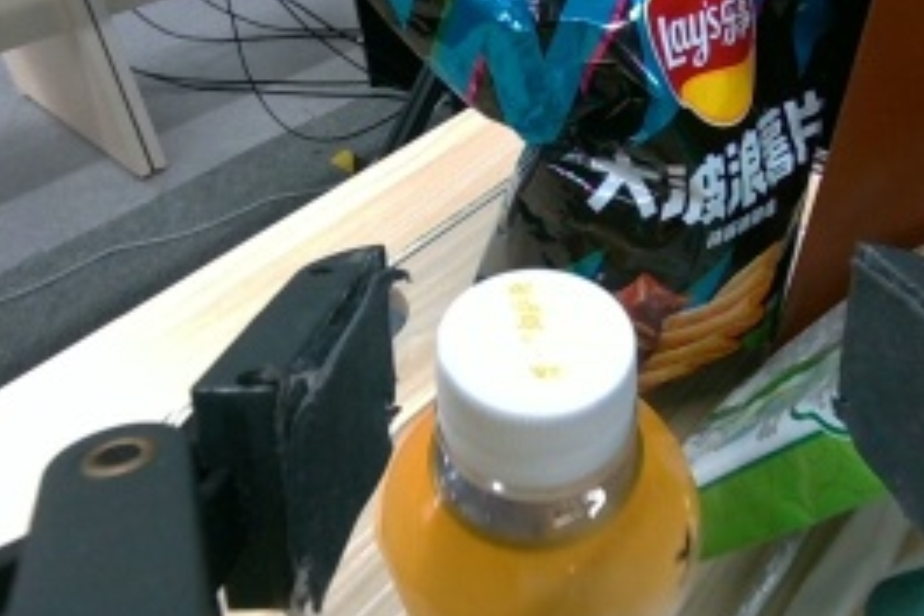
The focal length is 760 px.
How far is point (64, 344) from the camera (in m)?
1.205
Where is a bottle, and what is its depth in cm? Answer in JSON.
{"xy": [537, 530], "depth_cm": 11.6}
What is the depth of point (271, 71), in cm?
185.2
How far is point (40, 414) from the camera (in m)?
0.306
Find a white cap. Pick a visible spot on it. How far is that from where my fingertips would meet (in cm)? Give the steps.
Where the fingertips would meet: at (624, 292), depth ≈ 11.4 cm
White cap: at (537, 341), depth ≈ 11.0 cm
Forward = object depth − fingertip depth = 11.0 − 11.4 = -0.4 cm
Right of the fingertips ≈ -1.3 cm
Down from the fingertips ≈ 0.7 cm
Distance = √(forward² + right² + down²) = √((-0.4)² + (-1.3)² + 0.7²) = 1.5 cm
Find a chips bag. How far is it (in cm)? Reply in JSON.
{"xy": [603, 1], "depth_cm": 19.6}
